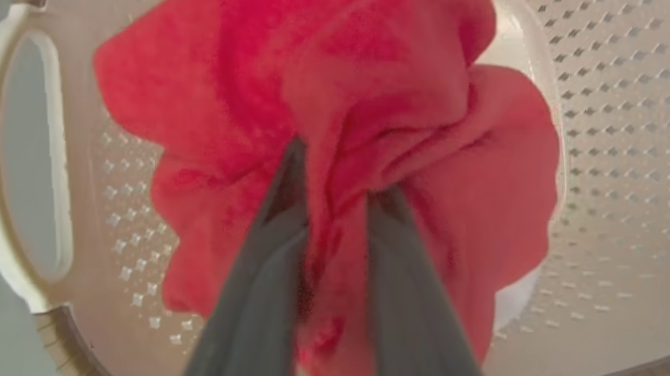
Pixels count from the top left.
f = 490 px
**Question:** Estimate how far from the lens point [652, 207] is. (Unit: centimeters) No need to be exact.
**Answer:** roughly 27 centimeters

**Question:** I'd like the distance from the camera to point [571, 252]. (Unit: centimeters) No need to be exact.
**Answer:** roughly 31 centimeters

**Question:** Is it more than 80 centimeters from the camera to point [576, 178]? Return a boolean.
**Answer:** false

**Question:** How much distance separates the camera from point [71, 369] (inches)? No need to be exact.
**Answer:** roughly 7 inches

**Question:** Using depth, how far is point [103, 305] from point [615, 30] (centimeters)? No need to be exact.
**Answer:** roughly 30 centimeters

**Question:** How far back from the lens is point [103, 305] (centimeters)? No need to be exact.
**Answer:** roughly 21 centimeters

